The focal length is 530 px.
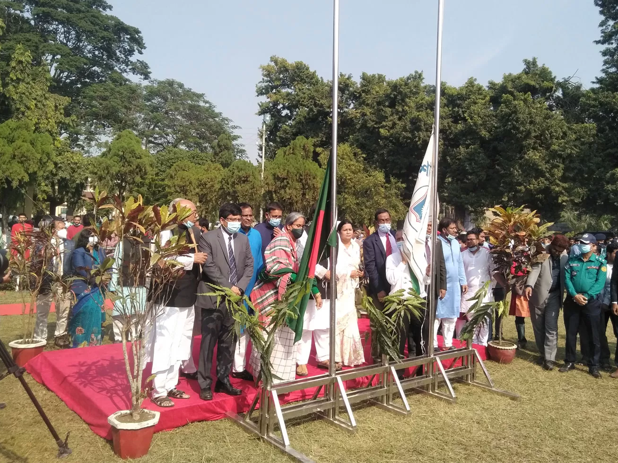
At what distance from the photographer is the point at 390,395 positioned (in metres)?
4.92

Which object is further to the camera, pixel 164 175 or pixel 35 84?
pixel 164 175

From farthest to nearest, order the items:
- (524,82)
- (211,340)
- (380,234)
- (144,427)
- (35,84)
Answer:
(524,82), (35,84), (380,234), (211,340), (144,427)

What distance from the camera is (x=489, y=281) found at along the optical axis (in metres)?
5.70

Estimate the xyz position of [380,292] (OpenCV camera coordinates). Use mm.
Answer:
(803, 688, 5939)

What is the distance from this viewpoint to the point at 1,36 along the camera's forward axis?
1269 inches

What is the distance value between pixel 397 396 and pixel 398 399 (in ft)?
0.24

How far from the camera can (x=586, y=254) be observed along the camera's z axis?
20.9 ft

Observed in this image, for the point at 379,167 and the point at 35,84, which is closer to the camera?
the point at 35,84

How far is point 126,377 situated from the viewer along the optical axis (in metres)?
4.89

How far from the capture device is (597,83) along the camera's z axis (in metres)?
22.3

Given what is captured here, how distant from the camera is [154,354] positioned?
14.2 feet

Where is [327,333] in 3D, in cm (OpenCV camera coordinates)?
(19, 104, 542)

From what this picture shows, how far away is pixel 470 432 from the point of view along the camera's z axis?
173 inches

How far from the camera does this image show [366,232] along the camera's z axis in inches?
558

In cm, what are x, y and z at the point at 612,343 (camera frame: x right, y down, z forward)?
(470, 174, 815)

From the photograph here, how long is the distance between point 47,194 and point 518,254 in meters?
19.3

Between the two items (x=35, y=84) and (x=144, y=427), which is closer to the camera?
(x=144, y=427)

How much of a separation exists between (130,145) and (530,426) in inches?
784

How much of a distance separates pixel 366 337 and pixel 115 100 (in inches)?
1325

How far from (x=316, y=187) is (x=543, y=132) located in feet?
32.6

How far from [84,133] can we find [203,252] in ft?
101

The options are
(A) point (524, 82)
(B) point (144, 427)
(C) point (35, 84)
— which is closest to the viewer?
(B) point (144, 427)
